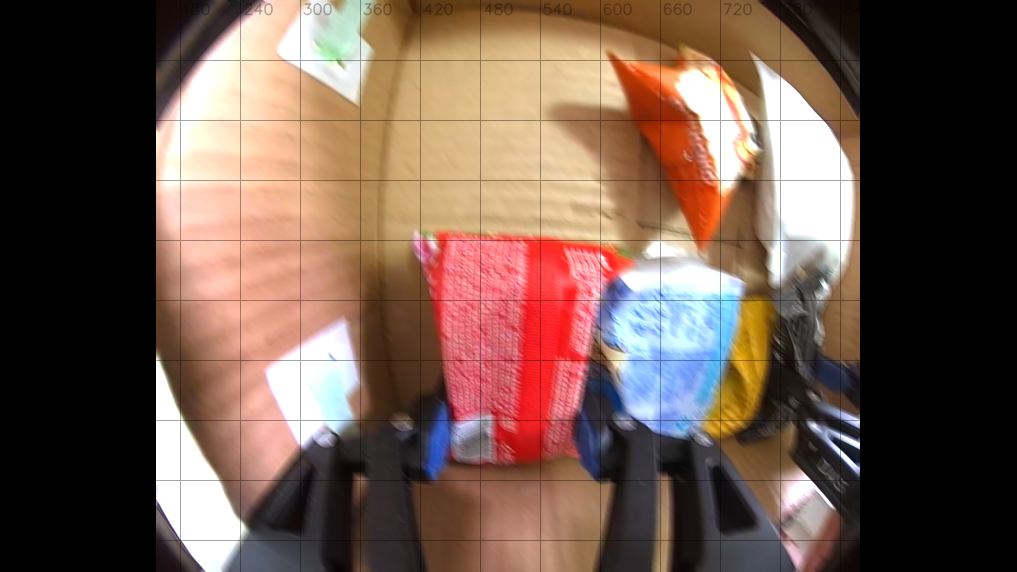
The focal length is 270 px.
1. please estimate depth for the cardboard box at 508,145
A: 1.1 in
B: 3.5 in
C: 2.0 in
B: 3.5 in
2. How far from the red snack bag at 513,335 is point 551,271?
0.8 in.
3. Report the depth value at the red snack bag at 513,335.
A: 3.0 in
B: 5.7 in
A: 3.0 in
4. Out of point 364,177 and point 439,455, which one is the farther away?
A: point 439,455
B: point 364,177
B: point 364,177
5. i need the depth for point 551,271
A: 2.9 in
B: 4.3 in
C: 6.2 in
A: 2.9 in
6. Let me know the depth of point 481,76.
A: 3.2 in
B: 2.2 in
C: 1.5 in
A: 3.2 in
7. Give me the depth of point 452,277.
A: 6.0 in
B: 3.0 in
B: 3.0 in
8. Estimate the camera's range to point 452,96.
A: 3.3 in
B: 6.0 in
A: 3.3 in
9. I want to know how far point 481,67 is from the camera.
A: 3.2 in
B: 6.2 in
A: 3.2 in
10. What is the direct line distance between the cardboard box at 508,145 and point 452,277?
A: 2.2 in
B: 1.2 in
A: 2.2 in
